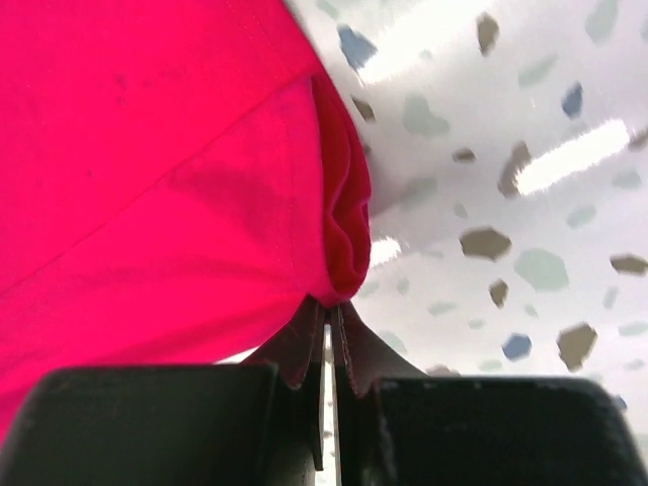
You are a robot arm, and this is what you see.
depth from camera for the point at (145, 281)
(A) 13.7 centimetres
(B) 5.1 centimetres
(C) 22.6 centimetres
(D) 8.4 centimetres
C
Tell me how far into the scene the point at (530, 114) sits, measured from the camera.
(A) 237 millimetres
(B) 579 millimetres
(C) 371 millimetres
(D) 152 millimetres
D
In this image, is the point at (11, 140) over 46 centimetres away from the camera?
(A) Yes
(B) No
B
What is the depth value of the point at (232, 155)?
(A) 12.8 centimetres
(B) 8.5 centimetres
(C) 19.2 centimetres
C
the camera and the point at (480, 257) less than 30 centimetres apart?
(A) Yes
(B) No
A
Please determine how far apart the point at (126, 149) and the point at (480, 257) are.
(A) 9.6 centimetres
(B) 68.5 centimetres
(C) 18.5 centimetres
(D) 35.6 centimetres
C
